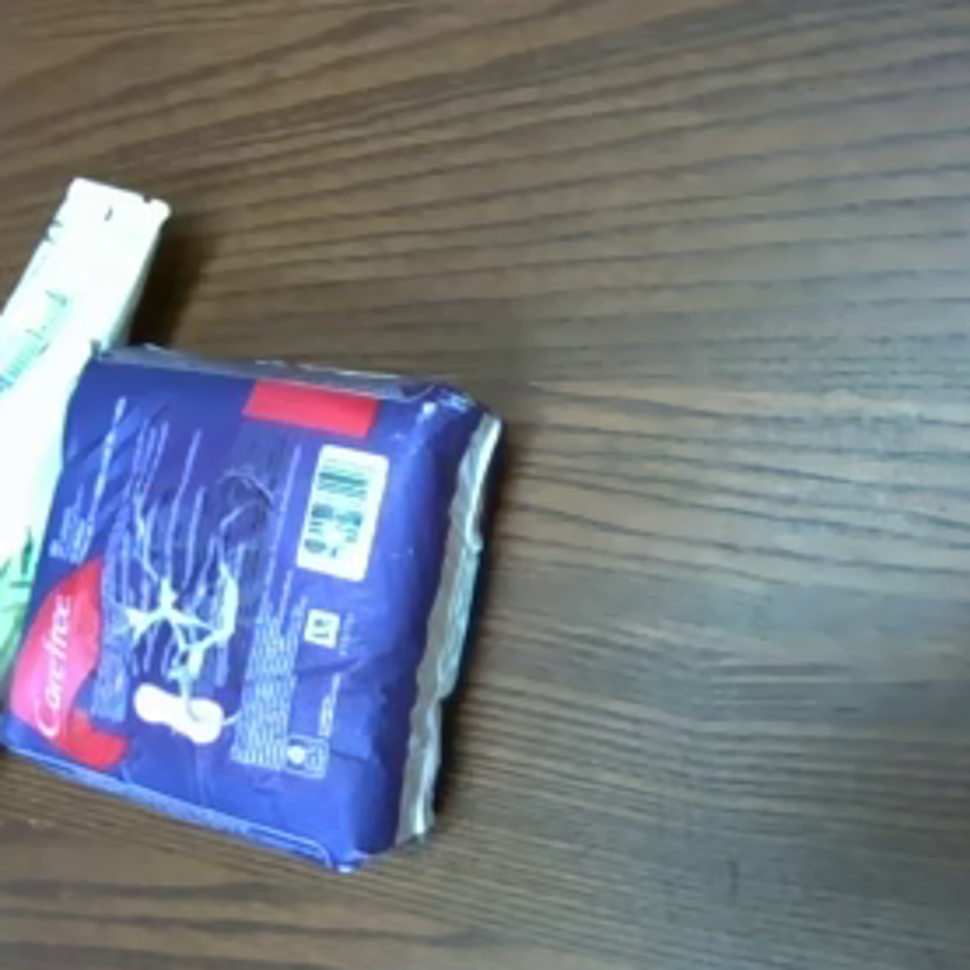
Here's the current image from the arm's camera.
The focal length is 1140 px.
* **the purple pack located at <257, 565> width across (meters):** 0.125
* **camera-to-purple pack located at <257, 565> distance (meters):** 0.301
